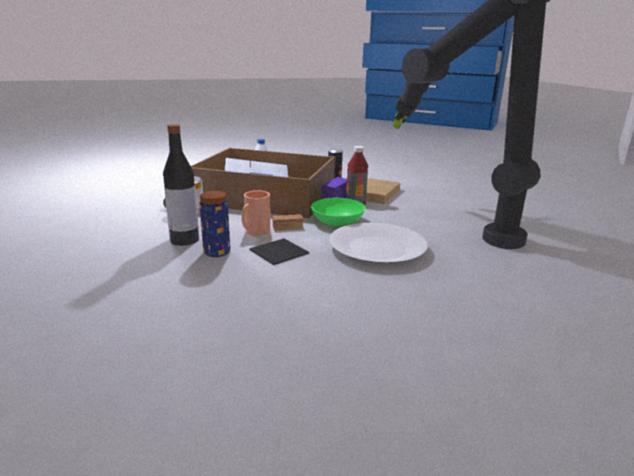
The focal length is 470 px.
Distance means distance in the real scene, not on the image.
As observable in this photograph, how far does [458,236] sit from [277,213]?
1.751ft

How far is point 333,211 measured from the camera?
4.750ft

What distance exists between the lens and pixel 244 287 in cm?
103.3

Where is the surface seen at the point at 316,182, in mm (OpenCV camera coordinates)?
(-1, -171, 1453)

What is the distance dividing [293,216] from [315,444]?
2.591 ft

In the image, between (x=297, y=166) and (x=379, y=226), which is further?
(x=297, y=166)

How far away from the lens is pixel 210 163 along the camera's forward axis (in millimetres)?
1604

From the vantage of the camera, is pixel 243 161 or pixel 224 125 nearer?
pixel 243 161

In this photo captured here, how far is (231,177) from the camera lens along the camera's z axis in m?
1.444

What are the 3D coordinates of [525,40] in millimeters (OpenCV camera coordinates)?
(481, -456, 1093)

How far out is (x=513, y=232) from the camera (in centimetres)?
125.2

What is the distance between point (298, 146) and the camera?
232.9 centimetres

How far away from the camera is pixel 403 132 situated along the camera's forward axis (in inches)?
106.57

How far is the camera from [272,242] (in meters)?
1.246

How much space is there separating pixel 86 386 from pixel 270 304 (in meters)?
0.365

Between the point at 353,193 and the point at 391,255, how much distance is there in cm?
38.3

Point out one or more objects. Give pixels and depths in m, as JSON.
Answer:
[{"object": "mug", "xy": [256, 213], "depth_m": 1.272}, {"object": "bottle", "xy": [357, 176], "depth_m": 1.489}, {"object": "plate", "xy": [378, 242], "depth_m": 1.262}, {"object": "bowl", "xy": [338, 209], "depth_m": 1.451}]

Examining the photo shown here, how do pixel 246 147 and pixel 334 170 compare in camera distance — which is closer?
pixel 334 170
